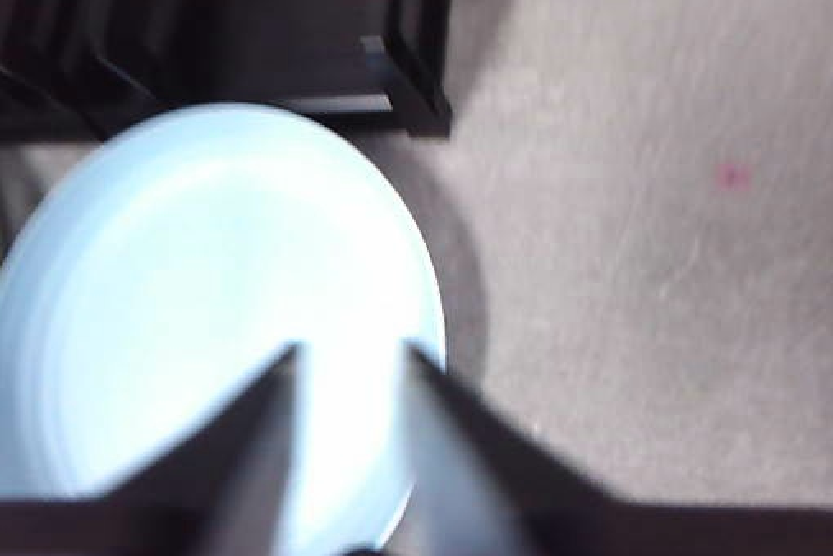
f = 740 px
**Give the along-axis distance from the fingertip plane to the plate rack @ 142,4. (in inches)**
7.6

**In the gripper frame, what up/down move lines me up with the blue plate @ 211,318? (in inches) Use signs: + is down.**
3.0

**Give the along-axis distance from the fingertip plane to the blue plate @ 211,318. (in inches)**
6.0

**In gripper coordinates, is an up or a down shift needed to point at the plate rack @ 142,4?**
up

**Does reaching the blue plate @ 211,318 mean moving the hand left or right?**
left

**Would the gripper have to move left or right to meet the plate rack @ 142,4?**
left

